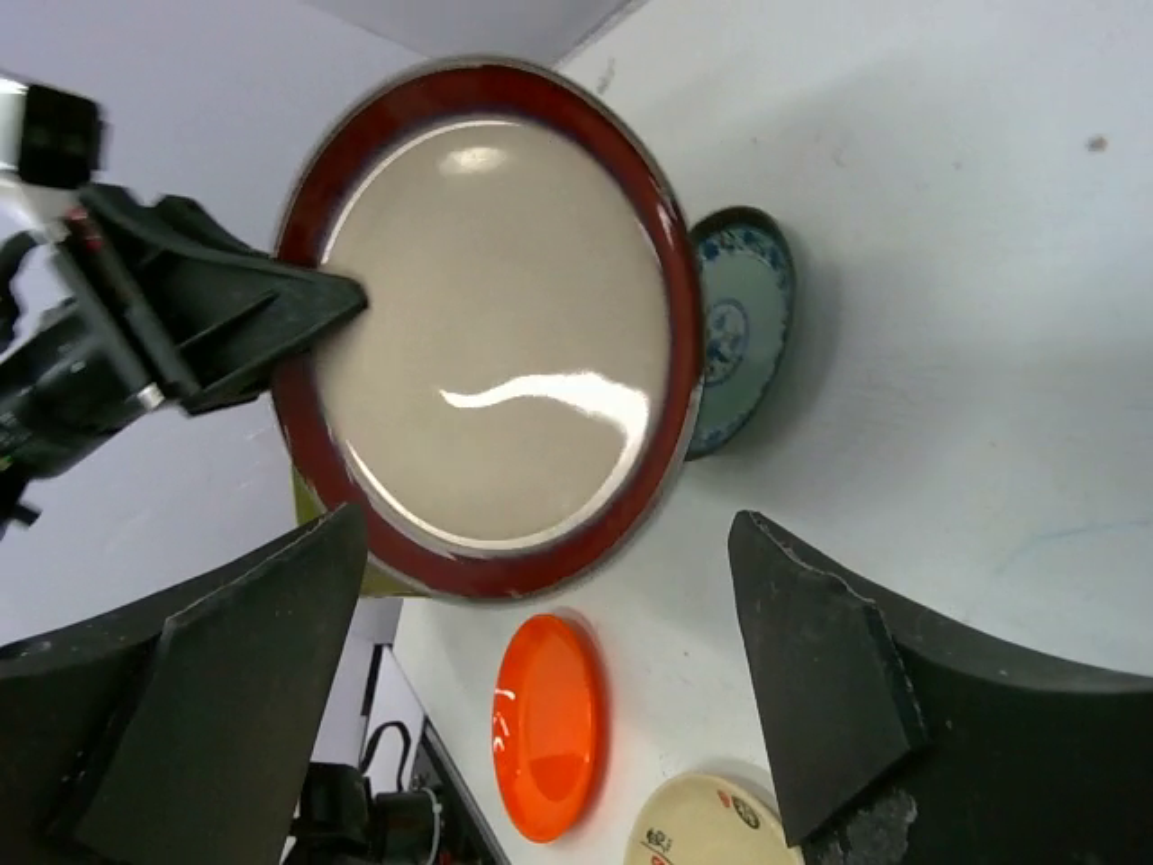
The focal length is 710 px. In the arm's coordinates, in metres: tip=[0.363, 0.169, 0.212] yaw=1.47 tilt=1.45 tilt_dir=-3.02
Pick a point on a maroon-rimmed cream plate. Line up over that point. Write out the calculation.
Maroon-rimmed cream plate: at (490, 161)
Going straight down, the gripper lands at: (1053, 615)
Error right in the image: about -0.059 m
Error up in the image: about 0.158 m
Image right, in the arm's axes = (cos(yaw), sin(yaw)) = (cos(1.47), sin(1.47)) = (0.101, 0.995)
Image up, in the arm's axes = (-sin(yaw), cos(yaw)) = (-0.995, 0.101)
Move = error right * image right + error up * image up = -0.059 * (0.101, 0.995) + 0.158 * (-0.995, 0.101) = (-0.163, -0.043) m
Goal = tip + move = (0.363, 0.169) + (-0.163, -0.043) = (0.200, 0.126) m
Length of the move = sqrt((-0.163)^2 + (-0.043)^2) = 0.169 m
Lined up before moving (within 0.02 m)? 0.169 >= 0.02, so no
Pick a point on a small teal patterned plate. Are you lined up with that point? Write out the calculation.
Small teal patterned plate: at (743, 251)
Going straight down, the gripper lands at: (1053, 615)
Error right in the image: about -0.111 m
Error up in the image: about 0.228 m
Image right, in the arm's axes = (cos(yaw), sin(yaw)) = (cos(1.47), sin(1.47)) = (0.101, 0.995)
Image up, in the arm's axes = (-sin(yaw), cos(yaw)) = (-0.995, 0.101)
Move = error right * image right + error up * image up = -0.111 * (0.101, 0.995) + 0.228 * (-0.995, 0.101) = (-0.238, -0.087) m
Goal = tip + move = (0.363, 0.169) + (-0.238, -0.087) = (0.125, 0.082) m
Length of the move = sqrt((-0.238)^2 + (-0.087)^2) = 0.253 m
Lined up (within 0.02 m)? 0.253 >= 0.02, so no
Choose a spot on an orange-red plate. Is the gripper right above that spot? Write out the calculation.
Orange-red plate: at (550, 689)
Going straight down, the gripper lands at: (1053, 615)
Error right in the image: about -0.353 m
Error up in the image: about 0.004 m
Image right, in the arm's axes = (cos(yaw), sin(yaw)) = (cos(1.47), sin(1.47)) = (0.101, 0.995)
Image up, in the arm's axes = (-sin(yaw), cos(yaw)) = (-0.995, 0.101)
Move = error right * image right + error up * image up = -0.353 * (0.101, 0.995) + 0.004 * (-0.995, 0.101) = (-0.040, -0.351) m
Goal = tip + move = (0.363, 0.169) + (-0.040, -0.351) = (0.323, -0.182) m
Length of the move = sqrt((-0.040)^2 + (-0.351)^2) = 0.353 m
Lined up (within 0.02 m)? 0.353 >= 0.02, so no
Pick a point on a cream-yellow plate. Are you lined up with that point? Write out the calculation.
Cream-yellow plate: at (698, 820)
Going straight down, the gripper lands at: (1053, 615)
Error right in the image: about -0.194 m
Error up in the image: about -0.072 m
Image right, in the arm's axes = (cos(yaw), sin(yaw)) = (cos(1.47), sin(1.47)) = (0.101, 0.995)
Image up, in the arm's axes = (-sin(yaw), cos(yaw)) = (-0.995, 0.101)
Move = error right * image right + error up * image up = -0.194 * (0.101, 0.995) + (-0.072) * (-0.995, 0.101) = (0.052, -0.200) m
Goal = tip + move = (0.363, 0.169) + (0.052, -0.200) = (0.415, -0.031) m
Length of the move = sqrt(0.052^2 + (-0.200)^2) = 0.207 m
Lined up (within 0.02 m)? 0.207 >= 0.02, so no
